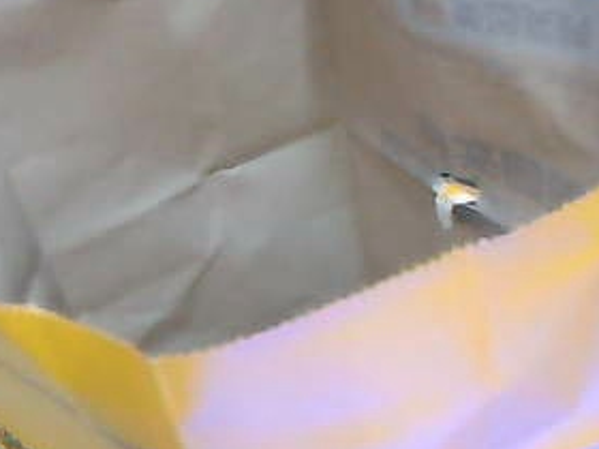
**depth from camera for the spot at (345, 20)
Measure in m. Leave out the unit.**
0.259

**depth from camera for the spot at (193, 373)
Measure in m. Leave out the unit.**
0.129

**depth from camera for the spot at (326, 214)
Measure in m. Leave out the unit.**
0.307

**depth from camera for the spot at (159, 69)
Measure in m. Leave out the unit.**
0.253

